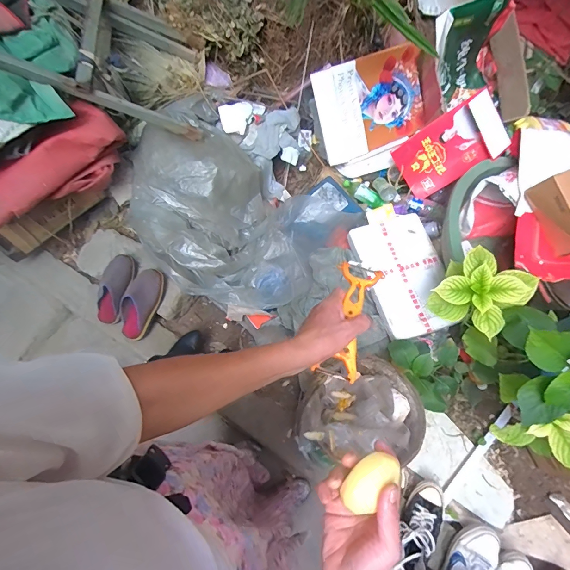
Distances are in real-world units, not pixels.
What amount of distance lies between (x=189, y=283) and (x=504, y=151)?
1.227 m

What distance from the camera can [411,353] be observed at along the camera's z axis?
3.487 ft

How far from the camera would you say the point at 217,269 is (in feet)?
4.085

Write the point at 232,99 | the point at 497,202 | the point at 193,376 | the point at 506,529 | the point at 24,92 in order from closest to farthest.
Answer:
the point at 193,376, the point at 24,92, the point at 506,529, the point at 497,202, the point at 232,99

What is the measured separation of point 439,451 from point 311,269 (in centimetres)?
73.2

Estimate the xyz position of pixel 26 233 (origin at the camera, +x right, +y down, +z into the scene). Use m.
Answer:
(-0.806, -0.159, 1.087)

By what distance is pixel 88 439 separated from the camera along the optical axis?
0.944 feet

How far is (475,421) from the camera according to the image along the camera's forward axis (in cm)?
116.2

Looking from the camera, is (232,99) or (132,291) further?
(232,99)

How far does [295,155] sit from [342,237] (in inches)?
15.22

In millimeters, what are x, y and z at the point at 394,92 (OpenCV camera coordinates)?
(427, -750, 1362)

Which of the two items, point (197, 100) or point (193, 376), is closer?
point (193, 376)

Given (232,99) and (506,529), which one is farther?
(232,99)

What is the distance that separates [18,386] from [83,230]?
1.223 m

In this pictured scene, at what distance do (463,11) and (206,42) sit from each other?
900 millimetres

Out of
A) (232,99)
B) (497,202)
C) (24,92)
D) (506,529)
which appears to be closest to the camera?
(24,92)

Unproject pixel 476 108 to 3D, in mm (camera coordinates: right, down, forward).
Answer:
(651, -601, 1189)

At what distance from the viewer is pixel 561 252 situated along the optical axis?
3.469ft

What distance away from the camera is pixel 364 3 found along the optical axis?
1.222 meters

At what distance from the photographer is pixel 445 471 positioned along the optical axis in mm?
1089

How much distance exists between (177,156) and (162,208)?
197 mm

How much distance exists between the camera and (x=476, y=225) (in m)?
1.265

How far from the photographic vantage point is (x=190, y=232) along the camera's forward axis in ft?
4.057
